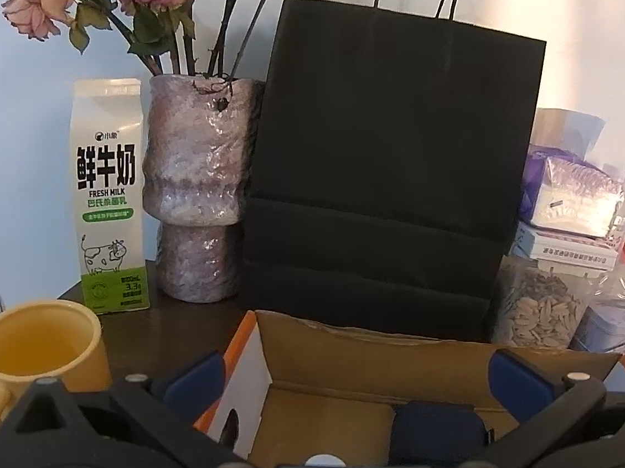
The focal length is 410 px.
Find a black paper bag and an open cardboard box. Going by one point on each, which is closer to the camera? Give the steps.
Black paper bag: pixel (389, 170), depth ≈ 37.9 cm
Open cardboard box: pixel (372, 358), depth ≈ 31.4 cm
Comparison: 31.4 < 37.9
Answer: open cardboard box
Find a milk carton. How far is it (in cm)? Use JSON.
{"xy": [109, 198], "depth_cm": 33.9}
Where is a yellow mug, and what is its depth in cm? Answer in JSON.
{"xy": [37, 358], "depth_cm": 23.4}
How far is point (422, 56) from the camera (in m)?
0.346
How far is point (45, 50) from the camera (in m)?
0.434
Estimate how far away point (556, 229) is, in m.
0.366
